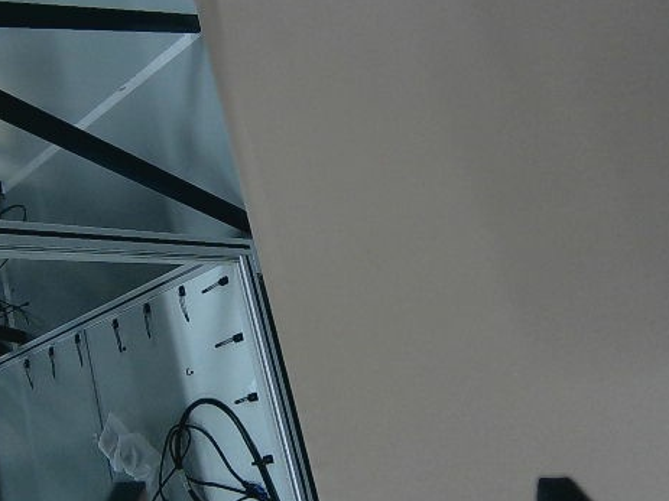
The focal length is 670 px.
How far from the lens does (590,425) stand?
0.39 m

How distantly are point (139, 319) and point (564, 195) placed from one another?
57.77 inches

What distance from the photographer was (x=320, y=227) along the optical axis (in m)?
0.49

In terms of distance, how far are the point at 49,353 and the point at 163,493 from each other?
584 mm

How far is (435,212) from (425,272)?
3.9 centimetres

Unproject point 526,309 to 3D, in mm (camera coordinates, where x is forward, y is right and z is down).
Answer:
(409, 114, 35)

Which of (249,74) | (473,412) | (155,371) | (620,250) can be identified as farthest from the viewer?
(155,371)

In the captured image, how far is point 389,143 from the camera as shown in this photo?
0.47 meters

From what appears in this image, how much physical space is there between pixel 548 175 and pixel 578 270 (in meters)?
0.06

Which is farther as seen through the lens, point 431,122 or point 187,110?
point 187,110

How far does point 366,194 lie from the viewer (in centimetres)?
47.6

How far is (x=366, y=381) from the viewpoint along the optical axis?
1.525 ft

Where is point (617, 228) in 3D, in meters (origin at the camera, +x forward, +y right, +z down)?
(0.384, 0.156, -0.012)

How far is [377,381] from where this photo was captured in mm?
460

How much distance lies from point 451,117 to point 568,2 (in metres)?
0.09

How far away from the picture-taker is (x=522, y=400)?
40.7cm

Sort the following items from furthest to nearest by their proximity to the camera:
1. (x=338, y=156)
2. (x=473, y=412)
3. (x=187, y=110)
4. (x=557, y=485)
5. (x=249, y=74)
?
(x=187, y=110)
(x=249, y=74)
(x=338, y=156)
(x=473, y=412)
(x=557, y=485)

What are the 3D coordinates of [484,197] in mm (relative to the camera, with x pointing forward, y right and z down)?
(428, 93, -33)

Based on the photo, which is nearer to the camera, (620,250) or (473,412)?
(620,250)

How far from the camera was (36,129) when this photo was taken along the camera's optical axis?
121.4 cm

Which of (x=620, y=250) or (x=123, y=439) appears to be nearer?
(x=620, y=250)

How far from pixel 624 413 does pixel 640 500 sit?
0.05 meters

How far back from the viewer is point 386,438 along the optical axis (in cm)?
45.4
